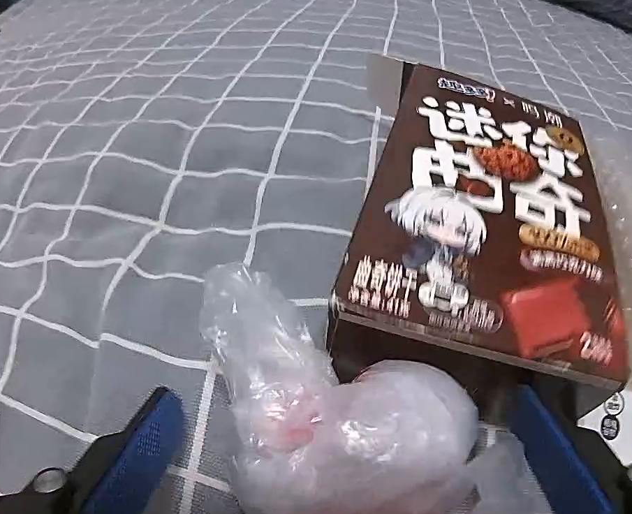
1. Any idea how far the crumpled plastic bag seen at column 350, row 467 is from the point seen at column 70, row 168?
0.22 meters
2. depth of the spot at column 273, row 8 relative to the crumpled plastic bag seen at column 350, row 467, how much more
0.34 meters
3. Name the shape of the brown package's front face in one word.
Rectangular
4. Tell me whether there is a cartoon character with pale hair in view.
Yes, a cartoon character with pale hair is in view.
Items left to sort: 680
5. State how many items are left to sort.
There are 680 items left to sort.
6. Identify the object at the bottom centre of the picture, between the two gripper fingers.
It is a crumpled, translucent plastic bag.
